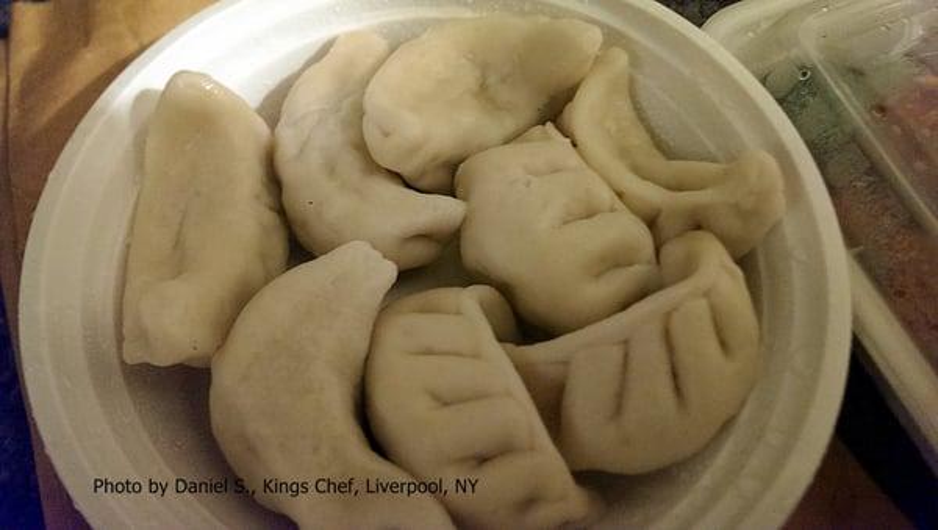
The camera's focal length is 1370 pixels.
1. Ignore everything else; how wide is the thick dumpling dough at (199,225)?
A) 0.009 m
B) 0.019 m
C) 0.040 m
C)
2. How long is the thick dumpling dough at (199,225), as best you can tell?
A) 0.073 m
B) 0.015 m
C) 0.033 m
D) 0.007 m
A)
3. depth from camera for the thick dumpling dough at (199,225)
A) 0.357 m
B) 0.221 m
A)
